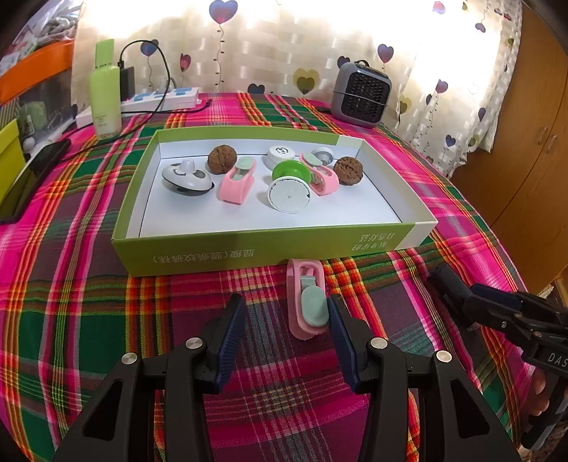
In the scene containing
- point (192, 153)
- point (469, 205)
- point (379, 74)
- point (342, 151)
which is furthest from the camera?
point (379, 74)

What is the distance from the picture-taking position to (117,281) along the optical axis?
114 mm

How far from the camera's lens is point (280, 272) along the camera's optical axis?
0.474 feet

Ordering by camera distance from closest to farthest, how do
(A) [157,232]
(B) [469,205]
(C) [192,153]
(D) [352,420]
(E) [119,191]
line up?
(D) [352,420], (A) [157,232], (E) [119,191], (C) [192,153], (B) [469,205]

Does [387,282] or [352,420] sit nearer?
[352,420]

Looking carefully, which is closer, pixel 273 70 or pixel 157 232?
pixel 157 232

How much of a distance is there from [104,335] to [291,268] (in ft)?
0.399

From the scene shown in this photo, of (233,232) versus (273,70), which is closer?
(233,232)

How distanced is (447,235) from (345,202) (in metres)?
0.140

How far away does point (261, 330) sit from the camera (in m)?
0.117

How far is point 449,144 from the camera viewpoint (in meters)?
0.683

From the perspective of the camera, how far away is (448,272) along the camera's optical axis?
14.5 cm

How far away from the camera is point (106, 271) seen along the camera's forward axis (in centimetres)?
11.5

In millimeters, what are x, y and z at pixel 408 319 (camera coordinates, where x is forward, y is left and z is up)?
(137, -90, -63)

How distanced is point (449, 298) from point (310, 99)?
522 mm

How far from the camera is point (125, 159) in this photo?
200mm

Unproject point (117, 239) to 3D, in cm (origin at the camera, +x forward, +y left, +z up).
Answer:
(9.8, 9.0, -0.3)

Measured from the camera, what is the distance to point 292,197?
0.560 feet

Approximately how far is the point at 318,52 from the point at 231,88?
239mm

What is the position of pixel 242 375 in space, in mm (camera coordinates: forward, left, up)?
(97, 21, -73)

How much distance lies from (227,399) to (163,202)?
151mm

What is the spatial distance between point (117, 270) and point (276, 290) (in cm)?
10.8

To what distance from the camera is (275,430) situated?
7.9 centimetres
